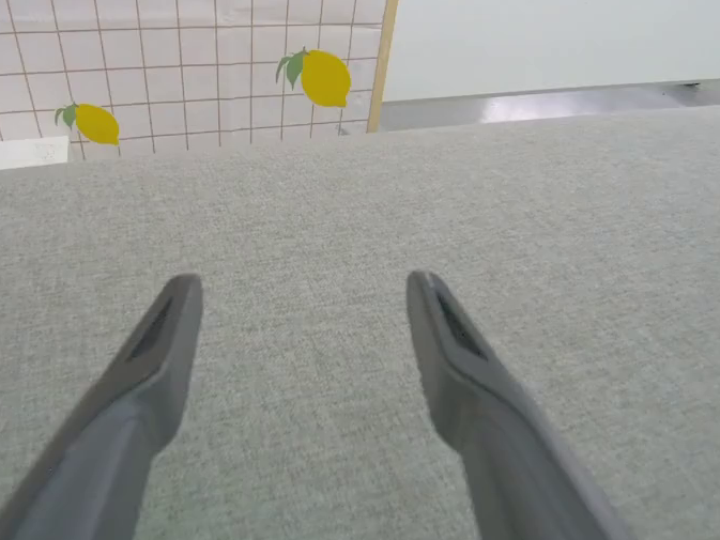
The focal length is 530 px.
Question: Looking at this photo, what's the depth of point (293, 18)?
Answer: 698 mm

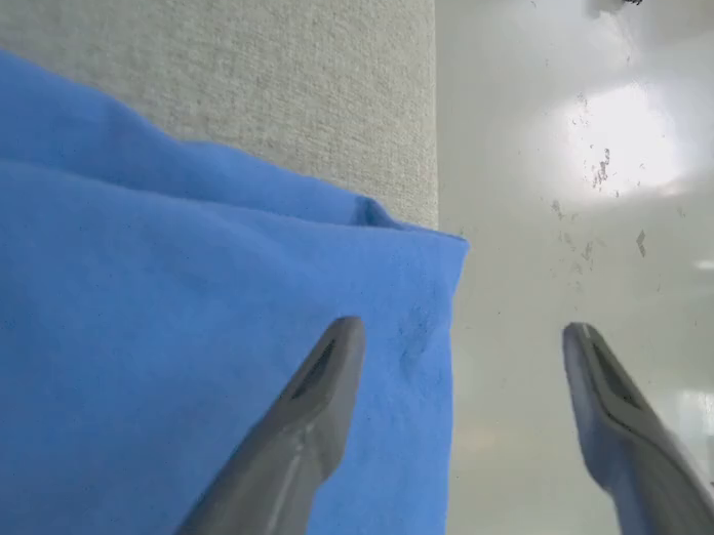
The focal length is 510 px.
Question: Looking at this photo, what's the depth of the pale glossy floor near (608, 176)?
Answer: 1002 mm

